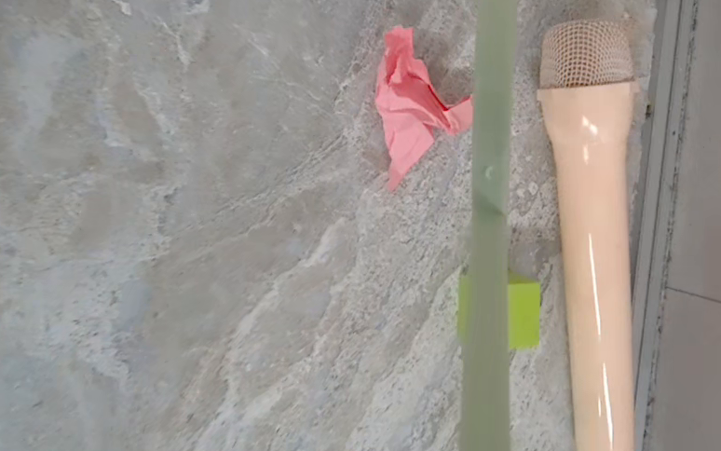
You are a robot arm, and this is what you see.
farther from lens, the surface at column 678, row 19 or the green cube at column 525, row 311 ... the surface at column 678, row 19
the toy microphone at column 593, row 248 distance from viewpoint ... 0.296m
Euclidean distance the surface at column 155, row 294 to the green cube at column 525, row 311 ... 0.161m
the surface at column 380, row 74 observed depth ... 0.283m
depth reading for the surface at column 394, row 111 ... 0.285m
